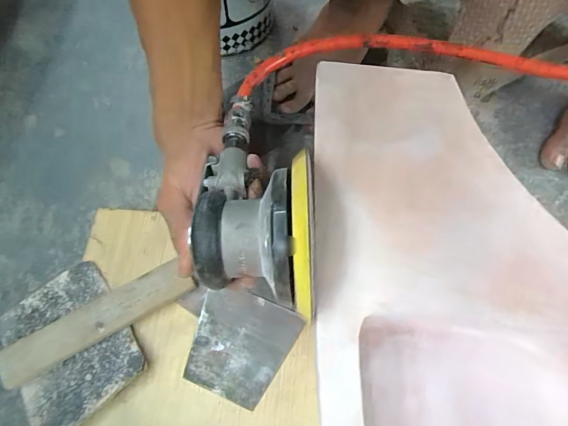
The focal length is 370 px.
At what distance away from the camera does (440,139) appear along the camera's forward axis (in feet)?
0.910

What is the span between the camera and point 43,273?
444mm

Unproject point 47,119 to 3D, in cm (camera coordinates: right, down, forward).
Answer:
(-33.1, -13.1, 51.1)

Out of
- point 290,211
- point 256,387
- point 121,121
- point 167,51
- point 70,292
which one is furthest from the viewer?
point 121,121

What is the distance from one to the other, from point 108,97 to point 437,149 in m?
0.470

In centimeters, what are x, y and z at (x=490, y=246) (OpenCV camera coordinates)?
(14.0, 2.3, 25.0)

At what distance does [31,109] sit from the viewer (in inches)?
20.57

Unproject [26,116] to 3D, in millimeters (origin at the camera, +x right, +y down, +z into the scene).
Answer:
(-367, -137, 519)

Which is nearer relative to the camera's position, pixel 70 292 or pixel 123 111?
pixel 70 292

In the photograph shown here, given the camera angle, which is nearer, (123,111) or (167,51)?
(167,51)

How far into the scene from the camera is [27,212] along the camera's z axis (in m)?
0.478

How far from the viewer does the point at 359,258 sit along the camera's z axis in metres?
0.247

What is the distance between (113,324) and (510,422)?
35.4 cm

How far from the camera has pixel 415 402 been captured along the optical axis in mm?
289

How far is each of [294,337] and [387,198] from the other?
17.7 centimetres

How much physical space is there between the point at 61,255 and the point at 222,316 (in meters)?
0.236

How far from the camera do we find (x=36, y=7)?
2.017 feet

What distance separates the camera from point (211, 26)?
321mm

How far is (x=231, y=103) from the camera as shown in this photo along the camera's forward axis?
0.338m

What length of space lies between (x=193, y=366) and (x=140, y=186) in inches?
9.71

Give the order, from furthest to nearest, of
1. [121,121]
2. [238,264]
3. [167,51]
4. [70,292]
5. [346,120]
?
[121,121] → [70,292] → [167,51] → [346,120] → [238,264]

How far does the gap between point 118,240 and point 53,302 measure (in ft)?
0.297

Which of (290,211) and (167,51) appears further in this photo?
(167,51)
